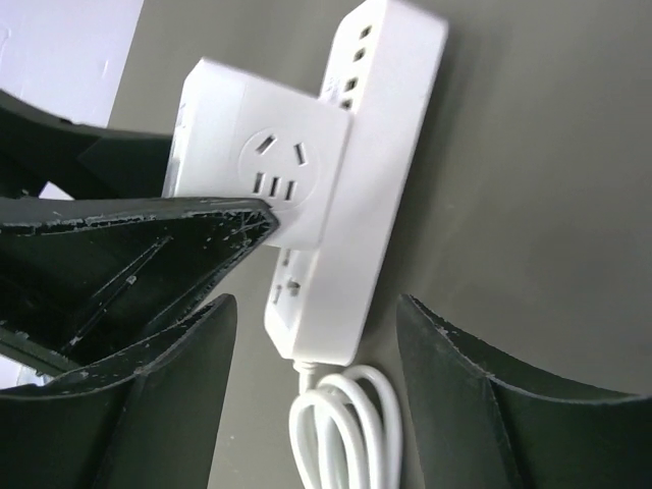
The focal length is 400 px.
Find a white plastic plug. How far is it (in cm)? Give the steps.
Position in the image: (257, 138)
Edges: (175, 130), (334, 185)
Apparent span = sqrt((334 - 175)^2 + (185 - 130)^2) = 168 px
True span: about 6.2 cm
Distance from the camera = focal length * true span / apparent span = 400 * 6.2 / 168 = 14.8 cm
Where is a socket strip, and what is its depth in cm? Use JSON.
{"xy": [388, 45], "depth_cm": 16.0}
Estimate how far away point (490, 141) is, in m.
0.167
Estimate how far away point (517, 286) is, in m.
0.153
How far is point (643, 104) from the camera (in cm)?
13.2
